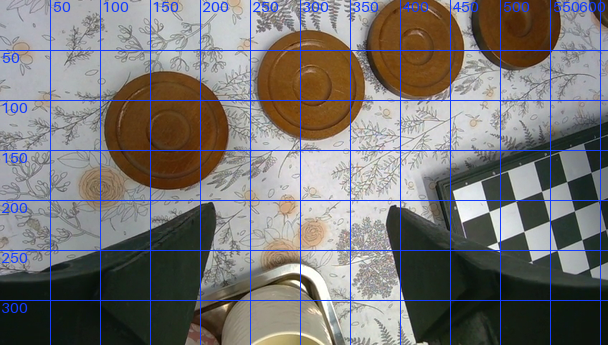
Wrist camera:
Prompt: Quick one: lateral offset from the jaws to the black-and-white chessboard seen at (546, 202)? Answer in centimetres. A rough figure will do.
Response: right by 28 cm

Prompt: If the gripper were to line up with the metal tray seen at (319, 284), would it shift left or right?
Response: right

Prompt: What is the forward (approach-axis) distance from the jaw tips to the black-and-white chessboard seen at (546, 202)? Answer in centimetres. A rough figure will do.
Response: roughly 12 cm

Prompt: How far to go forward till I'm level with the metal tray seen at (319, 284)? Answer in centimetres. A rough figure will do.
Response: roughly 3 cm

